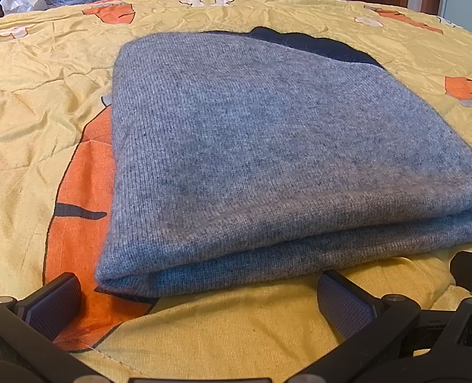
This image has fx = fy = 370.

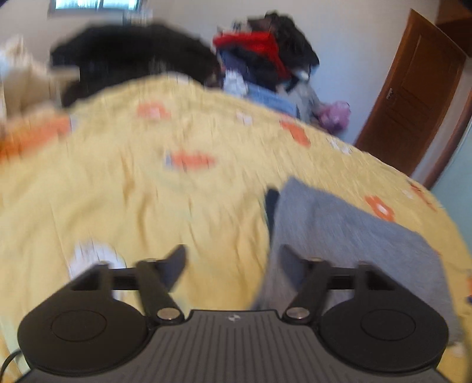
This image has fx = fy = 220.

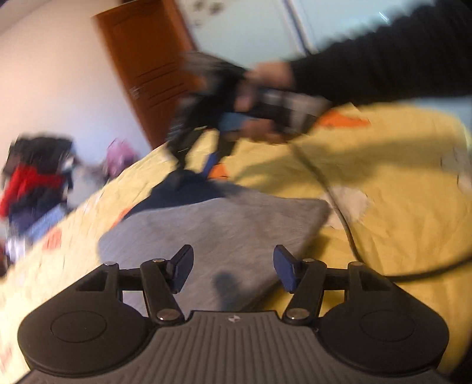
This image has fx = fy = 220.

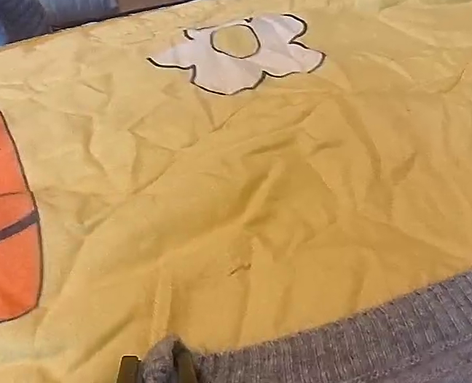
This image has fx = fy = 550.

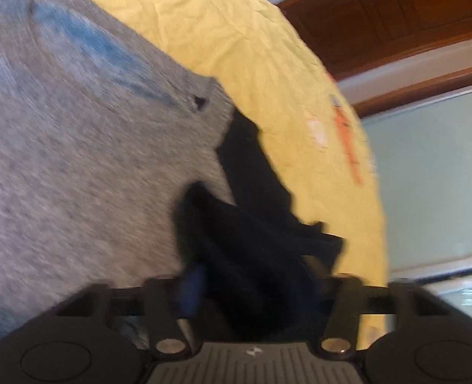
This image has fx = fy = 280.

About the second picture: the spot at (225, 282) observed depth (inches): 8
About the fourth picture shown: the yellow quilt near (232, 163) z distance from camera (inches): 9
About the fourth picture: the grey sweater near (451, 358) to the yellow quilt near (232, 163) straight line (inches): 5
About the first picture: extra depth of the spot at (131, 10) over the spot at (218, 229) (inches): 16
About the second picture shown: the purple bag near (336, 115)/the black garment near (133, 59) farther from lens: purple bag
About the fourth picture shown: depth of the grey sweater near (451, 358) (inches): 6
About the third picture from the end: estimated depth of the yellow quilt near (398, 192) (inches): 8
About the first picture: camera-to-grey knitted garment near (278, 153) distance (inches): 7
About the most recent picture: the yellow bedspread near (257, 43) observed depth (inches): 12
